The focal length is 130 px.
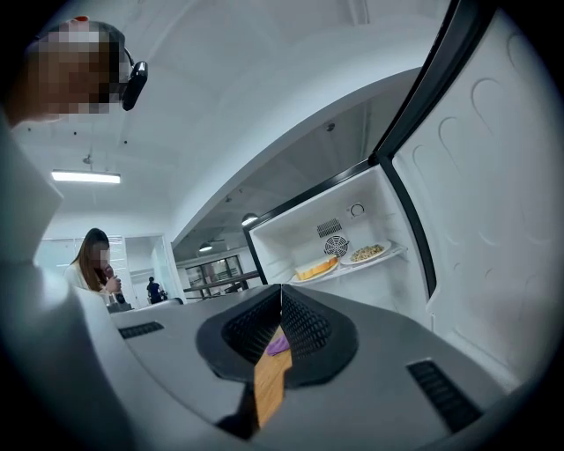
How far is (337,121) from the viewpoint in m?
2.185

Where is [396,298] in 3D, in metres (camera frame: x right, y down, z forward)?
(0.390, 0.264, 0.335)

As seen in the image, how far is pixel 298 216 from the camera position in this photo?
15.17 inches

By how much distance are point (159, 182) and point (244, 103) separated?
2829mm

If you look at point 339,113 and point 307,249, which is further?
point 339,113

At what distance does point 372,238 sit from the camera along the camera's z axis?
413 mm

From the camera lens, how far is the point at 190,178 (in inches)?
84.83

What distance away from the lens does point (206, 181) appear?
1.876 metres

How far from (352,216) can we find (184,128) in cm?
309.6

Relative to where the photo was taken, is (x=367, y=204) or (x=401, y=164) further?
(x=367, y=204)

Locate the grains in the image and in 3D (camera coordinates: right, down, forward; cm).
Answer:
[367,252], at (23.1, 8.4, 31.8)

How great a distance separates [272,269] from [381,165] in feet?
1.249

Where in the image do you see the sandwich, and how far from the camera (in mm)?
(316,268), 353 mm

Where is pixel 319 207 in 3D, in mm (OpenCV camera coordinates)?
(110, -41, 384)

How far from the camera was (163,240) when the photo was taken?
2404 mm

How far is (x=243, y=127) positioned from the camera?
59.49 inches

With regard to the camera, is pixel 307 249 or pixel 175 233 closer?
pixel 307 249

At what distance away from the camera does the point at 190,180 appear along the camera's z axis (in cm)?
215.6

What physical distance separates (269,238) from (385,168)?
0.366m
